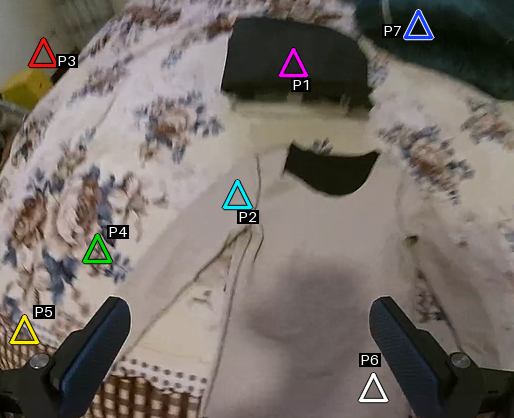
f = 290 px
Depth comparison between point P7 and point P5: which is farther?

Point P7

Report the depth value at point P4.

497 mm

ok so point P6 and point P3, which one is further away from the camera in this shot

Point P3

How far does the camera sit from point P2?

530 mm

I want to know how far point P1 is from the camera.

511 mm

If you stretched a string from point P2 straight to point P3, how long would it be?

1950 mm

